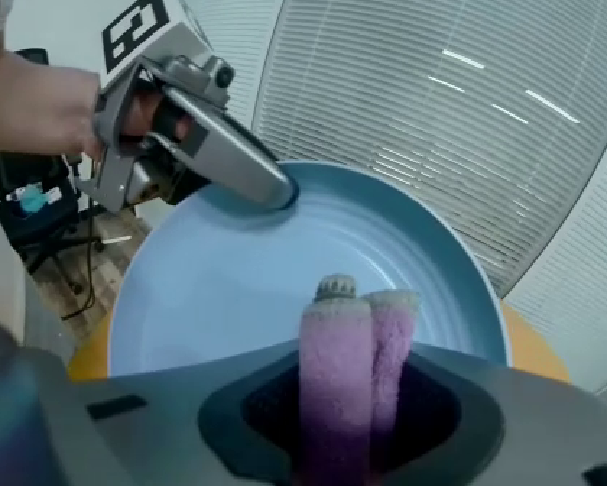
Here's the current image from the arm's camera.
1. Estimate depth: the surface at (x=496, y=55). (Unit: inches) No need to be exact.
Its depth is about 12 in.
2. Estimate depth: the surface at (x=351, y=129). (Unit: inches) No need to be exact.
Its depth is about 24 in.
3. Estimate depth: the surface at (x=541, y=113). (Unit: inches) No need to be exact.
Its depth is about 12 in.
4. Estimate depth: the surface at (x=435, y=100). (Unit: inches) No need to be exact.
Its depth is about 17 in.
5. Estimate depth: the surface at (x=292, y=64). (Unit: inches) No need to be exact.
Its depth is about 24 in.
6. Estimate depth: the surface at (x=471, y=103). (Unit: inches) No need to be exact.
Its depth is about 15 in.
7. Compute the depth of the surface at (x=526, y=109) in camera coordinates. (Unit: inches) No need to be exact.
Estimated at 12 in.
